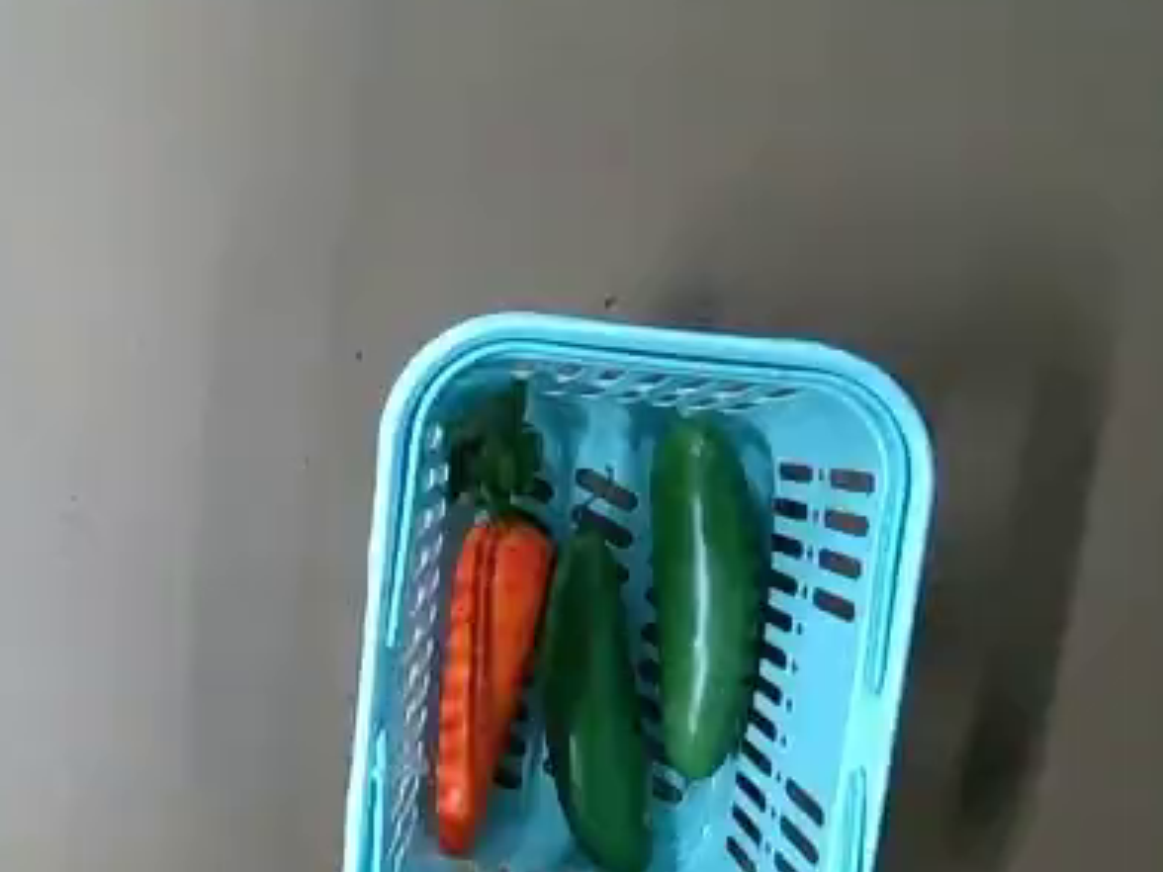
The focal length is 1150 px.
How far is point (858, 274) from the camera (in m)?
0.547
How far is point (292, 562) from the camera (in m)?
0.563
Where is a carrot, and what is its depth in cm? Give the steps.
Location: (488, 674)
Opposite edges: (448, 619), (537, 623)
Size in the image = √((537 − 448)² + (623 − 619)²) = 89 px
Actual size ≈ 4.1 cm
Distance from the camera = focal length × actual size / size in the image = 1150 × 4.1 / 89 = 53.0 cm
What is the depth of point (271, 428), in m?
0.552
